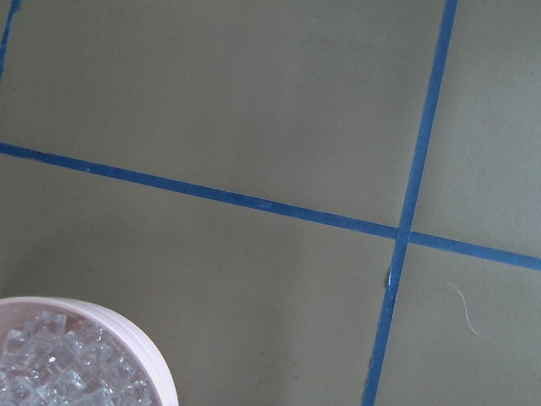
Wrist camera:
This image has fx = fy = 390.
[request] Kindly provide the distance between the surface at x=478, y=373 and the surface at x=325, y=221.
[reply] approx. 18.0 centimeters
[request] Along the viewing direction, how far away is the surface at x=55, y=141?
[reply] approx. 36.6 centimeters
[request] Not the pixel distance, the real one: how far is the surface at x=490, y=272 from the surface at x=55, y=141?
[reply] approx. 40.7 centimeters
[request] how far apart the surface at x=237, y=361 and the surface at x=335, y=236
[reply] approx. 13.9 centimeters
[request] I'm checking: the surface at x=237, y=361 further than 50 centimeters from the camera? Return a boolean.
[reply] false
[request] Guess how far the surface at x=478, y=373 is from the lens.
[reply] approx. 32.7 centimeters
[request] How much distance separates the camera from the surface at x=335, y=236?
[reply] approx. 34.2 centimeters
